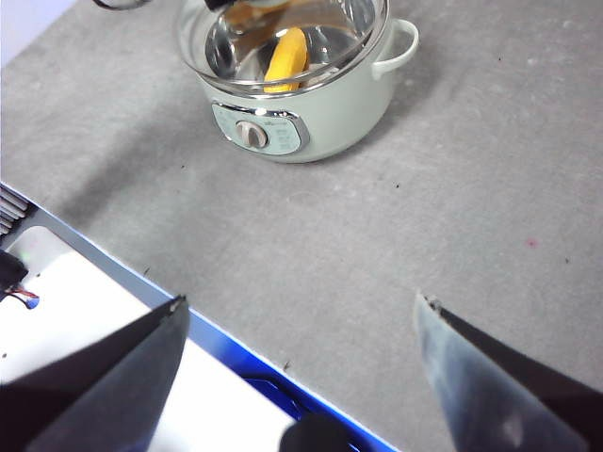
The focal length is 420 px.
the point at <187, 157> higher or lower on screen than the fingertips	higher
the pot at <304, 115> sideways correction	0.5 centimeters left
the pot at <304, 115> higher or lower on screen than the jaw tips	higher
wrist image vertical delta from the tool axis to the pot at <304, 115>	1.6 centimeters up
